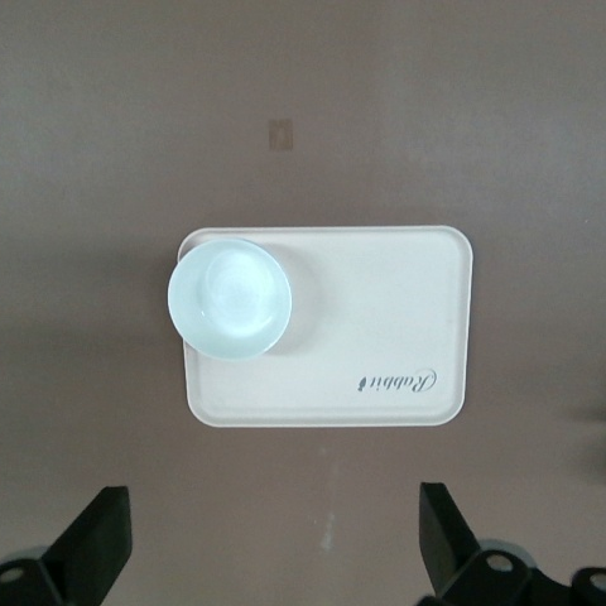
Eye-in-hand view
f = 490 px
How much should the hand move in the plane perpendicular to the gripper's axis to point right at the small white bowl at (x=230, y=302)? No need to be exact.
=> Left 7 centimeters, up 4 centimeters.
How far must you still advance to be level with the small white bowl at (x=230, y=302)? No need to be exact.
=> Roughly 35 centimeters.
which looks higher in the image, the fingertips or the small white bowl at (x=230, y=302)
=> The small white bowl at (x=230, y=302).
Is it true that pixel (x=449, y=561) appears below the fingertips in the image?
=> Yes.
